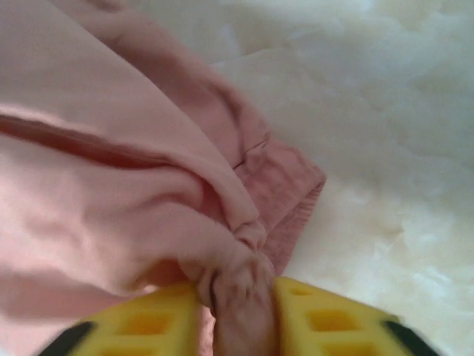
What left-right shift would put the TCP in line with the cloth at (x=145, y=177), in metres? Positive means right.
-0.026
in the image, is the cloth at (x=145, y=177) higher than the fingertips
yes
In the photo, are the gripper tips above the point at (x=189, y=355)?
yes
